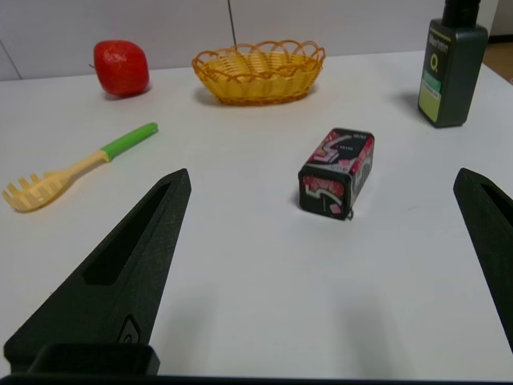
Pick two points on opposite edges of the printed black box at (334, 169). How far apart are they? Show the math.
True size ≈ 8.0 cm
Opposite edges: (317, 214), (351, 129)
Size in pixels = √((351 - 317)² + (214 - 129)²) = 92 px
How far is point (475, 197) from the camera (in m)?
0.104
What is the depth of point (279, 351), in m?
0.202
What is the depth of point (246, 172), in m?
0.352
